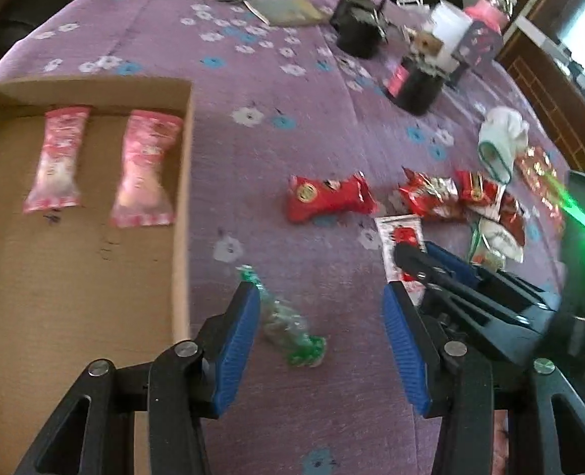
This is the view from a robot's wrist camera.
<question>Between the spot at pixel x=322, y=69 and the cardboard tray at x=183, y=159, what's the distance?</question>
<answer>Taking depth into account, the spot at pixel x=322, y=69 and the cardboard tray at x=183, y=159 are 21.6 cm apart.</answer>
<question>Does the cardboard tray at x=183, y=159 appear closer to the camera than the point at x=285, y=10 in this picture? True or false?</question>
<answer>true</answer>
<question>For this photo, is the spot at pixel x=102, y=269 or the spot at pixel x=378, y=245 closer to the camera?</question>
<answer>Of the spot at pixel x=102, y=269 and the spot at pixel x=378, y=245, the shallower in depth is the spot at pixel x=102, y=269.</answer>
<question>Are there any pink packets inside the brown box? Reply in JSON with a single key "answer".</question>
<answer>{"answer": "yes"}</answer>
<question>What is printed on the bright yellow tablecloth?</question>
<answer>The cloth is purplish, not yellow; it has white and blue flowers.</answer>
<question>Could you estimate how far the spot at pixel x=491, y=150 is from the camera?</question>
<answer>Along the camera's viewing axis, the spot at pixel x=491, y=150 is 29.6 cm out.</answer>
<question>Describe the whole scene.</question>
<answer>A black robot gripper with blue fingertips is open over a table covered with a purplish flowered cloth. Small wrapped items in green, red and white lie on the cloth, and a brown box on the left holds two pink packets. More packets and some dark objects are gathered towards the back and right.</answer>
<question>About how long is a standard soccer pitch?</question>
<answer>About 105 metres</answer>
